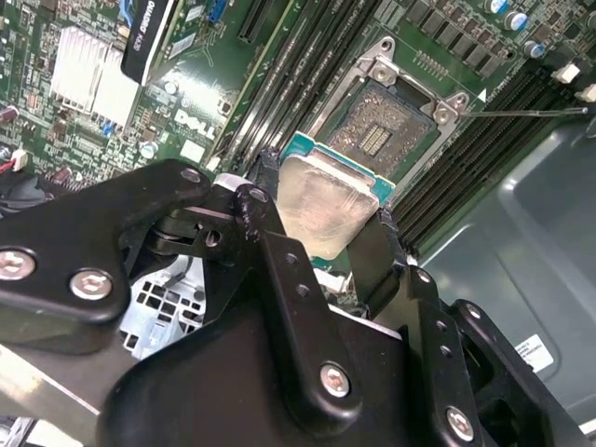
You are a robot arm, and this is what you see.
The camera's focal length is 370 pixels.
Input: What's the distance from my viewpoint to the cpu @ (321, 186)?
A. 3.1 in
B. 5.5 in
C. 9.7 in
D. 17.1 in
Output: B
Input: I'd like the distance from the camera to the point at (521, 79).
A. 24.5 in
B. 8.1 in
C. 14.1 in
Output: B
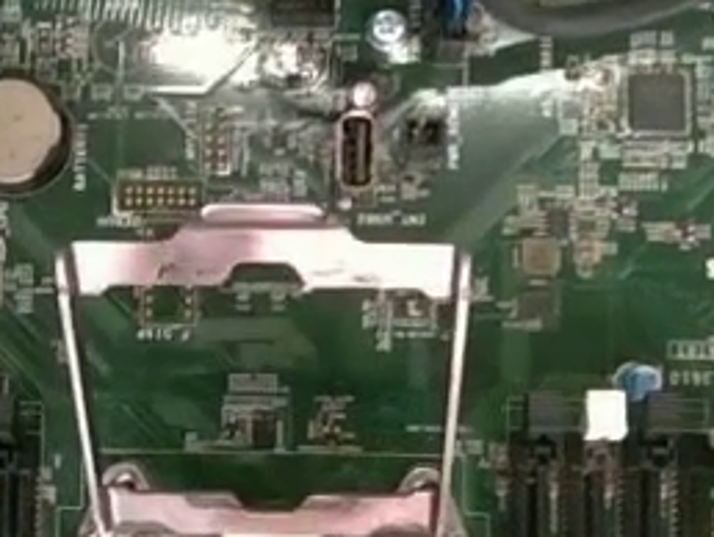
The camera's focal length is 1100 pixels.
Input: What's the distance from my viewpoint to the coin battery @ (9, 137)?
A. 3.7 in
B. 1.7 in
C. 8.0 in
Output: C
Input: I'd like the distance from the camera to the point at (657, 455).
A. 11.6 in
B. 27.1 in
C. 17.7 in
D. 7.6 in
Output: D
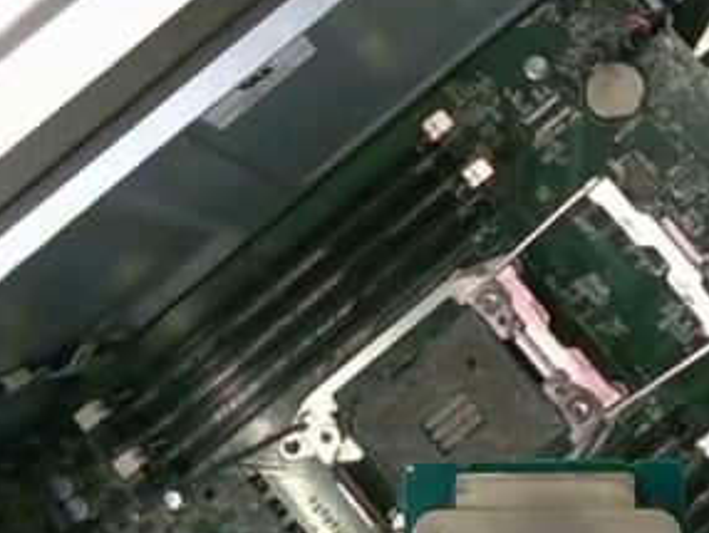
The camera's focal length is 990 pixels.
Input: What's the distance from my viewpoint to the point at (516, 296)?
A. 12.5 in
B. 6.0 in
C. 2.9 in
D. 26.0 in
Output: A
Input: I'd like the distance from the camera to the cpu cover @ (618, 278).
A. 27.8 in
B. 12.8 in
C. 5.9 in
Output: B
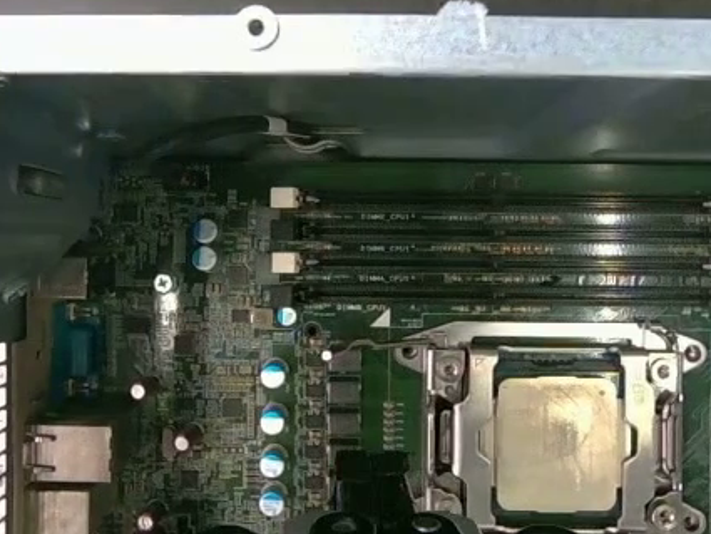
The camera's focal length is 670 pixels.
Input: What's the distance from my viewpoint to the cpu cover @ (457, 439)?
A. 16.4 in
B. 8.6 in
Output: B
Input: I'd like the distance from the camera to the point at (335, 354).
A. 25.6 in
B. 8.6 in
C. 14.8 in
D. 5.0 in
Output: B
